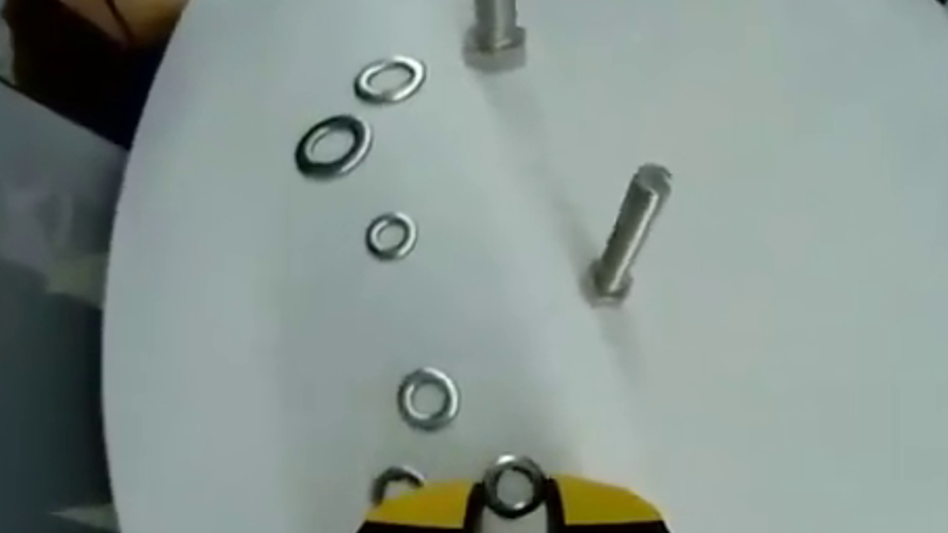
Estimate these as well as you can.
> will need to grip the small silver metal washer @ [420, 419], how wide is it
2.0 cm
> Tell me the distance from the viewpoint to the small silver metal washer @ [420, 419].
13.2 cm
